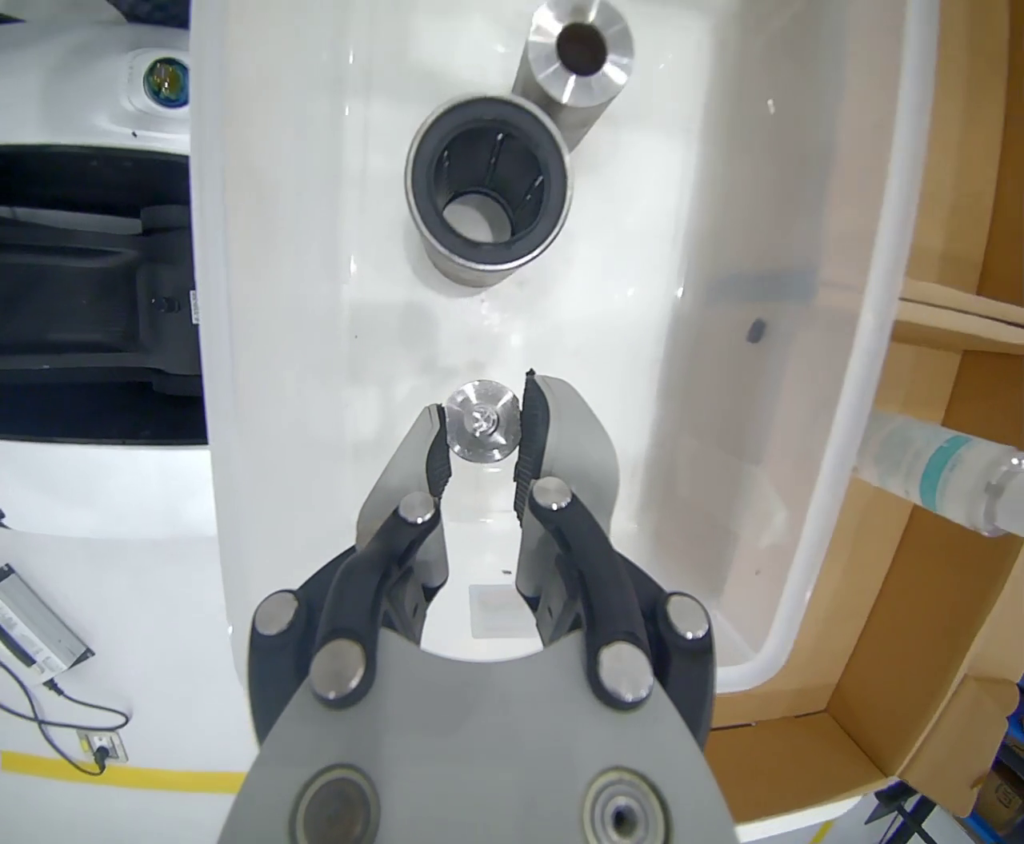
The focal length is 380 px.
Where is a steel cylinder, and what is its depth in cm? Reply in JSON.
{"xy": [561, 94], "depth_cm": 12.6}
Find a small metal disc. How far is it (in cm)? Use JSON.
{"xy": [479, 437], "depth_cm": 12.9}
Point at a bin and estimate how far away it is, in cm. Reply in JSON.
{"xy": [871, 336], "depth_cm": 10.9}
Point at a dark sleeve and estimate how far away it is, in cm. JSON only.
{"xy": [489, 173], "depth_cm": 14.7}
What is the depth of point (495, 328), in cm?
19.3
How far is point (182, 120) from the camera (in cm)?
33.4
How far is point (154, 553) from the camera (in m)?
0.777
